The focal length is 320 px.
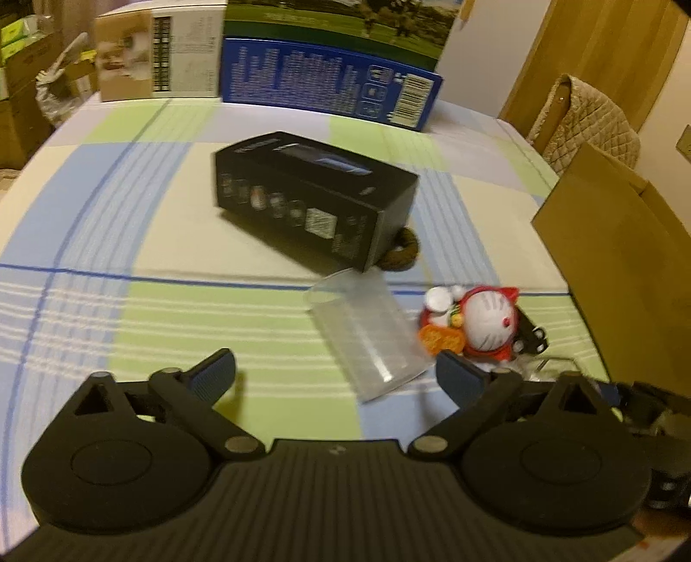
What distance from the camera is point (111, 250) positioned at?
0.614 ft

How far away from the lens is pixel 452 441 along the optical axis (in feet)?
0.20

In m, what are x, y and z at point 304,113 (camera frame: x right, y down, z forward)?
(-0.040, -0.197, 0.360)

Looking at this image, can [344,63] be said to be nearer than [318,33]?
No

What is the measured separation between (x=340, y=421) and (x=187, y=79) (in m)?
0.40

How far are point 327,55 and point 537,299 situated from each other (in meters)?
0.34

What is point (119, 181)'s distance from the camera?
0.745 ft

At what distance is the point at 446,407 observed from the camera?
17.6 centimetres

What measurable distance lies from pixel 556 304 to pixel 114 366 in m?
0.35

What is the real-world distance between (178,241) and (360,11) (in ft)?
1.01

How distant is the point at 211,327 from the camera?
0.17 meters

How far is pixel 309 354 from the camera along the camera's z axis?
7.09 inches

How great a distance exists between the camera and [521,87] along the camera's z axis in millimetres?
507

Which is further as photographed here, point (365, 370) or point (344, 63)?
point (344, 63)

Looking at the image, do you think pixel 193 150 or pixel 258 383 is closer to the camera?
pixel 258 383

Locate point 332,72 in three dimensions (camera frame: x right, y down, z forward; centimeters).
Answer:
(-0.6, -23.8, 32.8)

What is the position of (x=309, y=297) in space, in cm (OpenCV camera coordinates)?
(-1.8, 1.5, 20.4)

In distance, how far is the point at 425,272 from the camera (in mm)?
240

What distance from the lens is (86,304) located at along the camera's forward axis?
0.522 feet

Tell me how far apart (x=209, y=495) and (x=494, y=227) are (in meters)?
0.33

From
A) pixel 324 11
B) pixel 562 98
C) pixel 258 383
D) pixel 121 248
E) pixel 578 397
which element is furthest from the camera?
pixel 562 98

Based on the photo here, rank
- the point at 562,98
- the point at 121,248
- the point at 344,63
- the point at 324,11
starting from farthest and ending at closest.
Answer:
1. the point at 562,98
2. the point at 344,63
3. the point at 324,11
4. the point at 121,248

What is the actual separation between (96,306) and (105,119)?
0.884 ft
